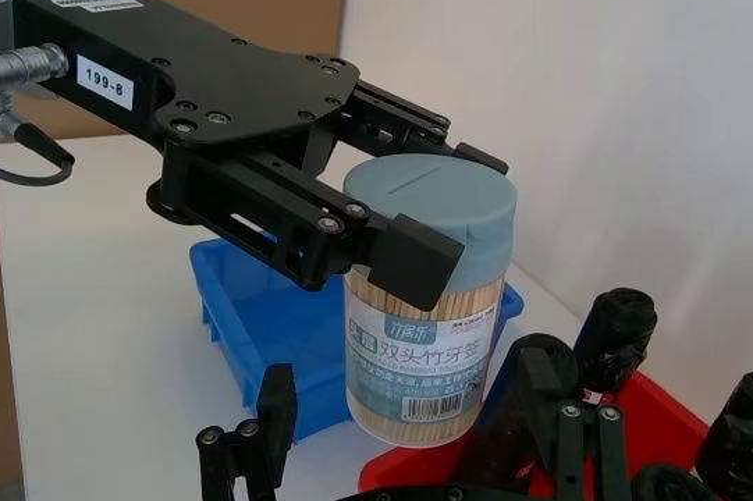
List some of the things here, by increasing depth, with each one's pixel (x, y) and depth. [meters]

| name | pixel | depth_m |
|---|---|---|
| black wrapped bottle | [500, 452] | 0.300 |
| black wrapped bottle | [611, 344] | 0.341 |
| blue plastic basket | [258, 317] | 0.498 |

